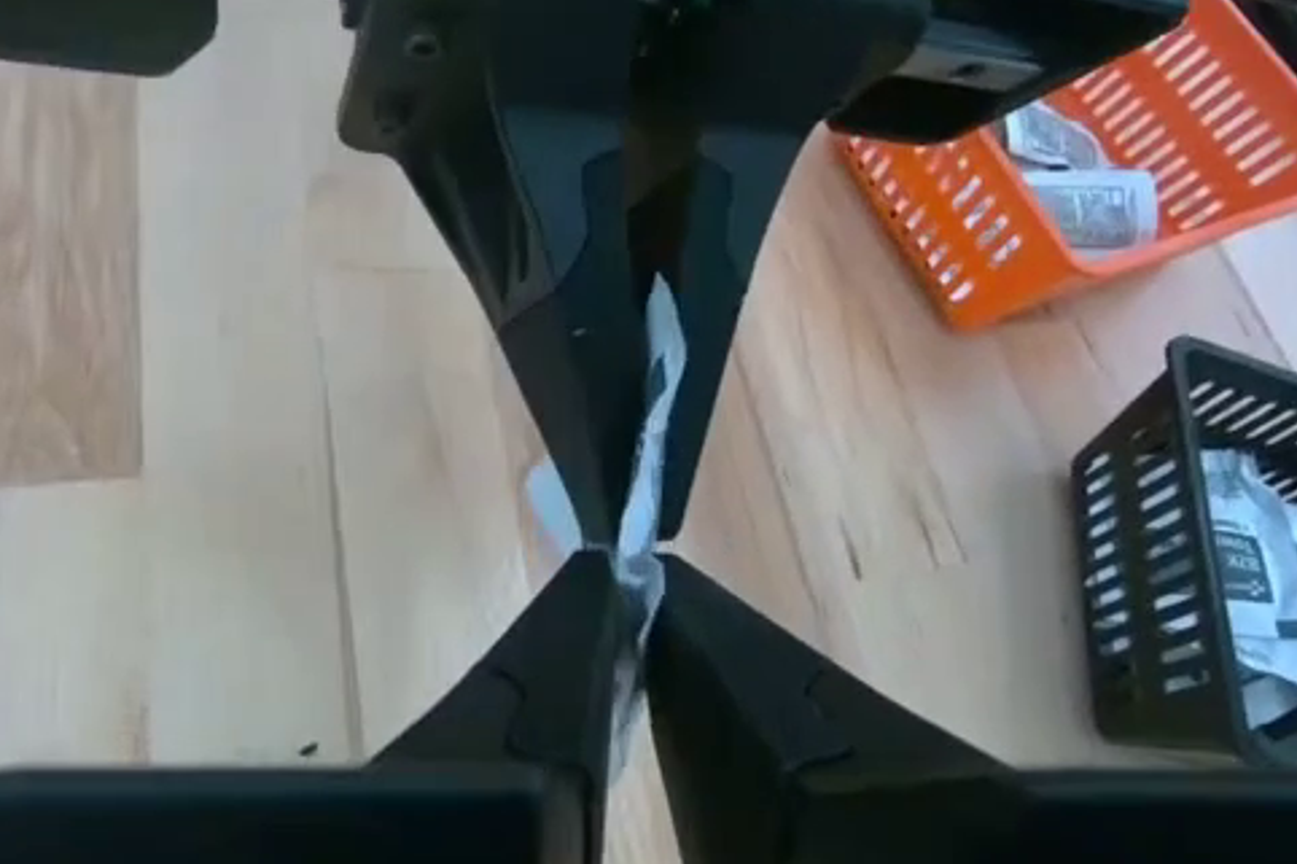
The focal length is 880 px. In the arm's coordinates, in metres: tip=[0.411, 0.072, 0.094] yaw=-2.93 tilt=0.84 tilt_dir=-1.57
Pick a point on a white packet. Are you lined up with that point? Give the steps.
White packet: at (1101, 203)
Going straight down, the gripper lands at: (490, 711)
Error right in the image ≈ 0.206 m
Error up in the image ≈ 0.175 m
Image right, in the arm's axes = (cos(yaw), sin(yaw)) = (cos(-2.93), sin(-2.93)) = (-0.978, -0.210)
Image up, in the arm's axes = (-sin(yaw), cos(yaw)) = (0.210, -0.978)
Move = error right * image right + error up * image up = 0.206 * (-0.978, -0.210) + 0.175 * (0.210, -0.978) = (-0.165, -0.214) m
New position = tip + move = (0.411, 0.072) + (-0.165, -0.214) = (0.246, -0.142) m
Length of the move = sqrt((-0.165)^2 + (-0.214)^2) = 0.270 m
Lined up (within 0.02 m)? 0.270 >= 0.02, so no
